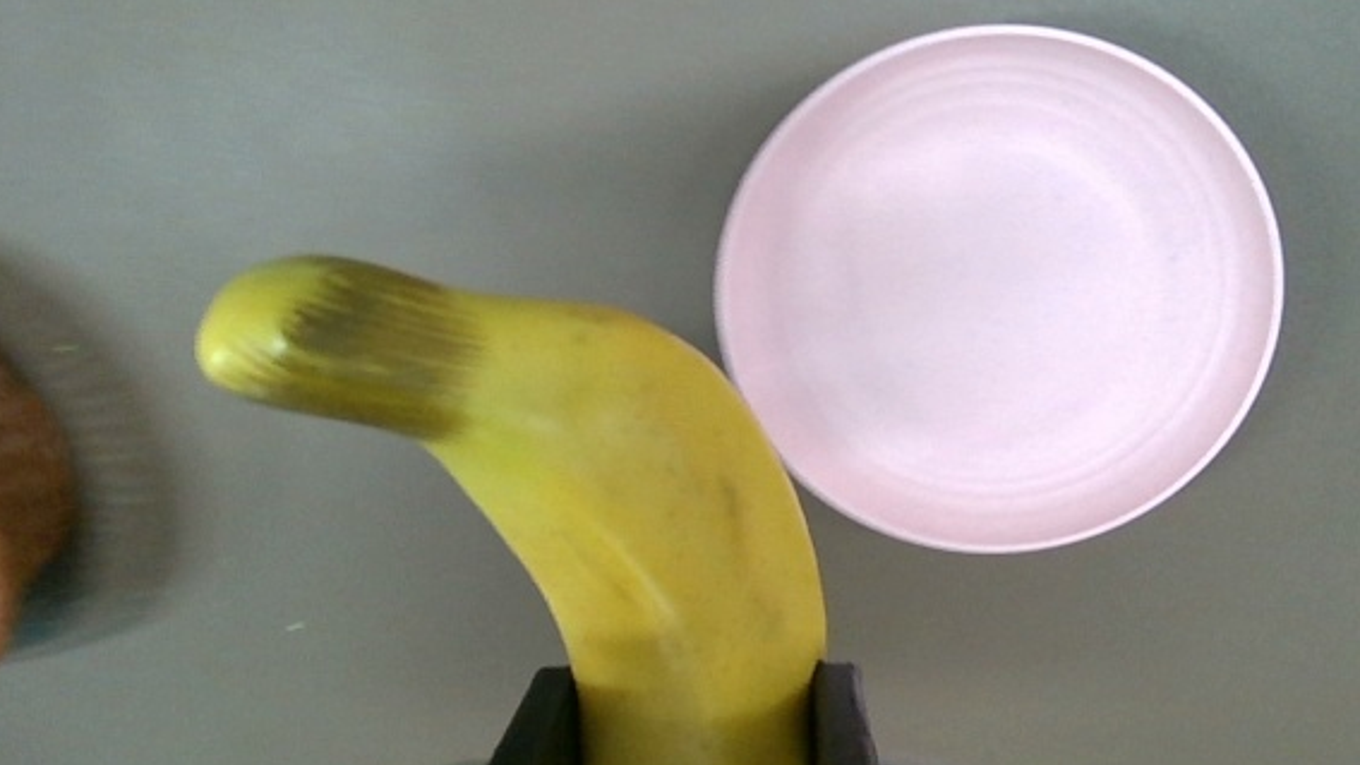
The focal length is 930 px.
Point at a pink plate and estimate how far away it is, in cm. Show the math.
Location: (999, 288)
Edges: (718, 288), (1282, 288)
Size in the image = 1282 - 718 = 564 px
Real size ≈ 19.8 cm
Distance = focal length × real size / size in the image = 930 × 19.8 / 564 = 32.6 cm
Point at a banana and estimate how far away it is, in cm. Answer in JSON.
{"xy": [603, 444], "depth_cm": 13.0}
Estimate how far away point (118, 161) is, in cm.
42.4
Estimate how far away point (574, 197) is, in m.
0.38
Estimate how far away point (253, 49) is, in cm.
38.8
